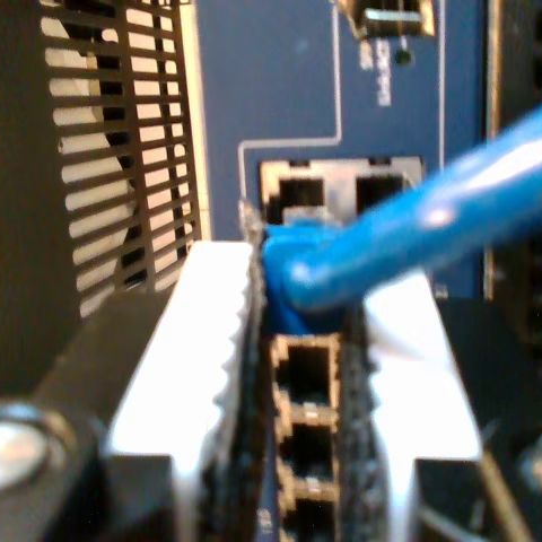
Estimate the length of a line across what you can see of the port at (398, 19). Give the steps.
Actual size: about 1.3 cm
Endpoints: (349, 19), (434, 19)
Size in the image = 434 - 349 = 85 px
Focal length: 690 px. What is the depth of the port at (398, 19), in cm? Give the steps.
Depth = focal length * actual size / size in the image = 690 * 1.3 / 85 = 10.6 cm
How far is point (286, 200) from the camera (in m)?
0.113
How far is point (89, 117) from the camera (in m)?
0.373
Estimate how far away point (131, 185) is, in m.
0.424
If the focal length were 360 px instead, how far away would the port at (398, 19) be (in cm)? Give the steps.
Depth = focal length * actual size / size in the image = 360 * 1.3 / 85 = 5.5 cm
